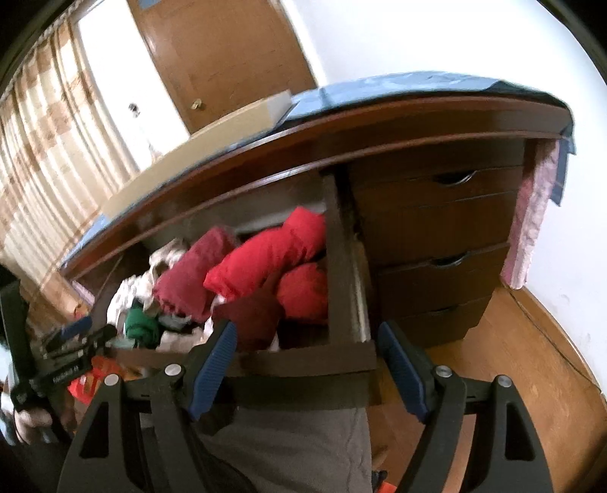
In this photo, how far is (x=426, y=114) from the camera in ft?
0.596

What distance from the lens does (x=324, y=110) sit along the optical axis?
0.633ft

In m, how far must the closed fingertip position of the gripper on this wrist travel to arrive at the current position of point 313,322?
0.092

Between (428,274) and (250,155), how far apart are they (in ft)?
1.300

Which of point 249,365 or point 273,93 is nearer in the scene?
point 249,365

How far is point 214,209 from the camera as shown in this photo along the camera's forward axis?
1.179ft

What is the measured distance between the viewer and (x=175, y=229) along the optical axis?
386 mm

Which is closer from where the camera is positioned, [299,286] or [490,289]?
[299,286]

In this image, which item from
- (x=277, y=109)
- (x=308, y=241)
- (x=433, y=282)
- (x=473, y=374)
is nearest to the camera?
(x=277, y=109)

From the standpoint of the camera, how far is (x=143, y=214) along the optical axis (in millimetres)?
276

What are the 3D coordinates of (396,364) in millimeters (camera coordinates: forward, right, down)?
(83, 36, 41)

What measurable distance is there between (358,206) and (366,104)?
0.159 meters

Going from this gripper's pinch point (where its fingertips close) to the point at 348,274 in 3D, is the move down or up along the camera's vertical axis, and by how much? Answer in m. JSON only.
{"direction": "up", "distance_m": 0.028}

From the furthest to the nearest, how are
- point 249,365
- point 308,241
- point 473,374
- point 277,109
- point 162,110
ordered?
1. point 162,110
2. point 473,374
3. point 308,241
4. point 277,109
5. point 249,365

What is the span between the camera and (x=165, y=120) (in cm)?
110.1

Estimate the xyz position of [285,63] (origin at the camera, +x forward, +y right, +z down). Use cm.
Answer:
(110.8, -13.8, -129.4)

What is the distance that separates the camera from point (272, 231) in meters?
0.274

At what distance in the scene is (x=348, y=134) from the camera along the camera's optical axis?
8.30 inches

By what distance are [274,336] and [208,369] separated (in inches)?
5.01

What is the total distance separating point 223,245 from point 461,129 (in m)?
0.338

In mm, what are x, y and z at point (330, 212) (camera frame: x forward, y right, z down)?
(201, 21, -43)

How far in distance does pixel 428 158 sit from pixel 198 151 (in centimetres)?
28.8

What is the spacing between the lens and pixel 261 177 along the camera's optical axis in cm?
25.7

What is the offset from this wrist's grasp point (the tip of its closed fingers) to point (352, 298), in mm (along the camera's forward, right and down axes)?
(5, 26, -15)

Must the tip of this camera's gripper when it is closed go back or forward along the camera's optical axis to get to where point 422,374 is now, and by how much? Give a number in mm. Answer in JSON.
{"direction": "back", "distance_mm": 62}

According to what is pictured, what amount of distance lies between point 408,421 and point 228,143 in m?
0.788

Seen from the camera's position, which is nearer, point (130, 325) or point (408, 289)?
point (130, 325)
